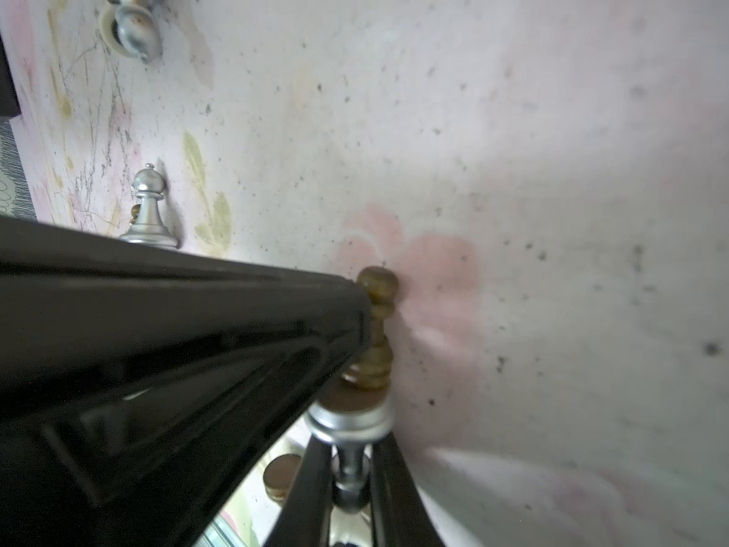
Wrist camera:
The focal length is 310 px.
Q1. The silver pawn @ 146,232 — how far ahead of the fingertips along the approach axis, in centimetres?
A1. Looks like 7.7cm.

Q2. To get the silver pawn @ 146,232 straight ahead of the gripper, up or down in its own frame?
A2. Go up.

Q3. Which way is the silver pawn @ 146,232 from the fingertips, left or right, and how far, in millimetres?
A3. 98mm left, more or less.

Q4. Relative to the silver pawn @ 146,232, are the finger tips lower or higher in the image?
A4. In the image, the finger tips appear lower than the silver pawn @ 146,232.

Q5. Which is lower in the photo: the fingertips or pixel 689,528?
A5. Pixel 689,528 is lower in the photo.

